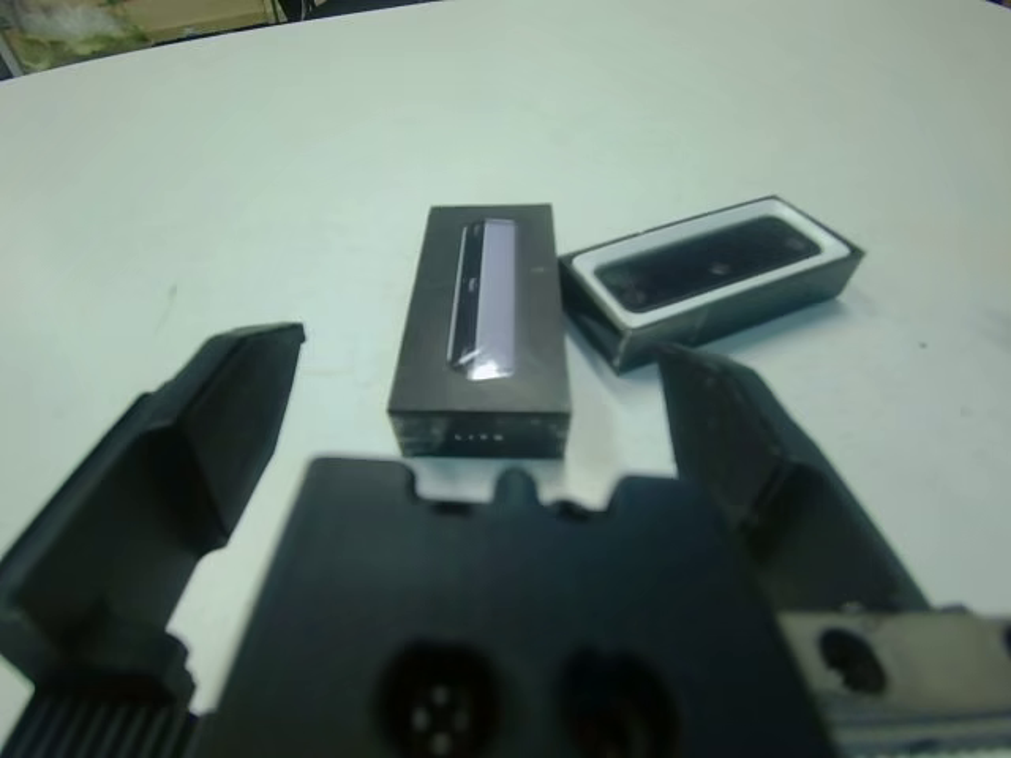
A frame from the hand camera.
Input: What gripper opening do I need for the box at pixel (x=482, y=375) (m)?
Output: 0.051m
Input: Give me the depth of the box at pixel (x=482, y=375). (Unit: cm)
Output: 13.7cm
